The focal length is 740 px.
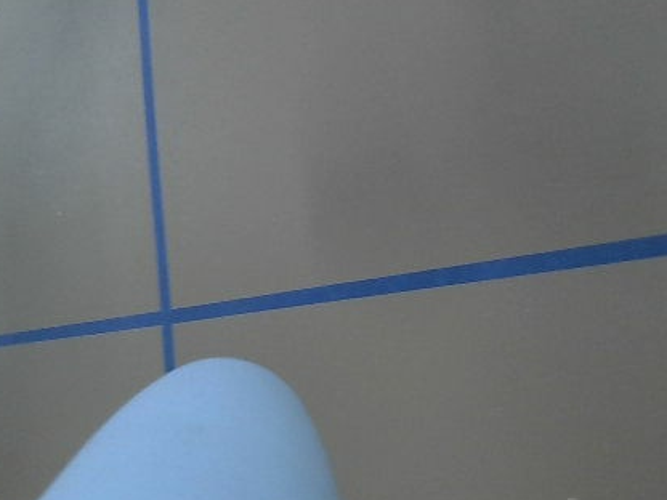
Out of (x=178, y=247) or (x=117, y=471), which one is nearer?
(x=117, y=471)

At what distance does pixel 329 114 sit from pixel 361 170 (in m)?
0.044

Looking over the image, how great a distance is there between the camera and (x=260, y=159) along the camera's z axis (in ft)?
1.573

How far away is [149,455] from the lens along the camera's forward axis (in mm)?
135

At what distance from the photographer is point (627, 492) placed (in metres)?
0.351

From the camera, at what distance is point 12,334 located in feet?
1.995

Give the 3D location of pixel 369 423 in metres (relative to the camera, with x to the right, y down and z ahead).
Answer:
(0.020, 0.099, 0.424)

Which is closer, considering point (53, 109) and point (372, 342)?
point (372, 342)

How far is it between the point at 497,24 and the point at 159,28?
0.261 m

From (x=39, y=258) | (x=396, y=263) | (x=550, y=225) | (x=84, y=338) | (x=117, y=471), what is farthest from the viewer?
(x=39, y=258)

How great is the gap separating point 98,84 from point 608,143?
1.269 ft

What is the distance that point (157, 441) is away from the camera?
14.1 centimetres

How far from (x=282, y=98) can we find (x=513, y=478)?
10.32 inches

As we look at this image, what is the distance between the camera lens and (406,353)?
16.35 inches

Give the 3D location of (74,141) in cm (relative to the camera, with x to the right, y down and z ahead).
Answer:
(-20.8, -8.7, 58.2)

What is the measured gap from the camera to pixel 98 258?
556 mm

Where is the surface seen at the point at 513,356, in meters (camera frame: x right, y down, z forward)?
(0.091, 0.054, 0.383)

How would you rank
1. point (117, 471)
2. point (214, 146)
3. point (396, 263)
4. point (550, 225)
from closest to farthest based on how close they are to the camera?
point (117, 471), point (550, 225), point (396, 263), point (214, 146)

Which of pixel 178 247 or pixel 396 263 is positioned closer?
pixel 396 263

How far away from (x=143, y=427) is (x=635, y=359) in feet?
0.894

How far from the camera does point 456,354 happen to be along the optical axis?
400 millimetres

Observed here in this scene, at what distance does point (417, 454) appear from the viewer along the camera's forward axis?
40.7cm

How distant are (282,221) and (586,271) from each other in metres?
0.185
